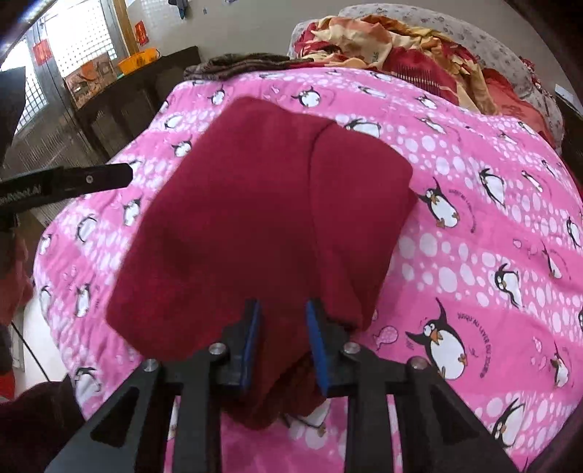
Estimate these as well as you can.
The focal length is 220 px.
Question: Between pixel x=305, y=102 and pixel x=340, y=362, which is at greater depth?
Answer: pixel x=305, y=102

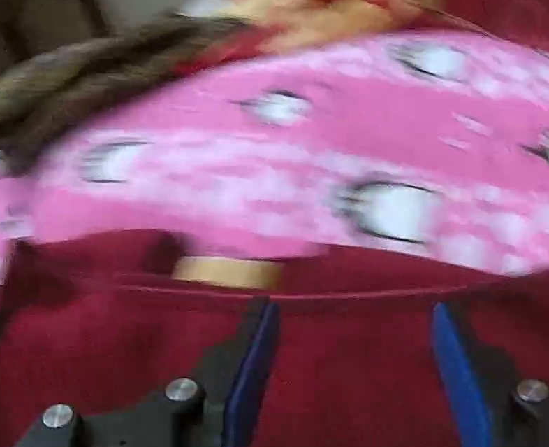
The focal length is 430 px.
Question: Between pixel x=278, y=75 and pixel x=191, y=224, which is at greater depth?
Answer: pixel x=278, y=75

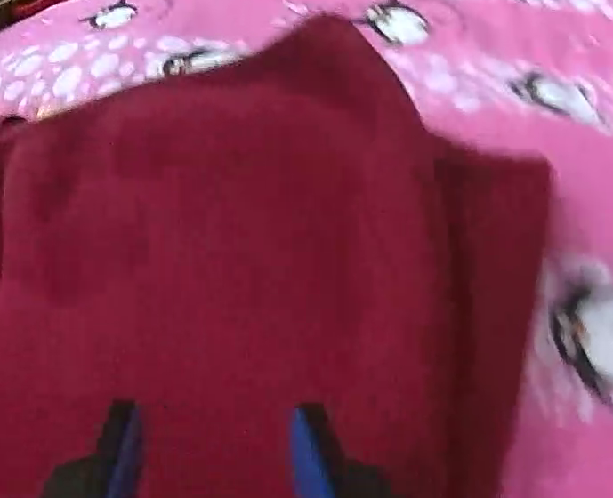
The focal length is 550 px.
Question: Between pixel x=320, y=424 and pixel x=467, y=79, which is at greater depth?
Answer: pixel x=467, y=79

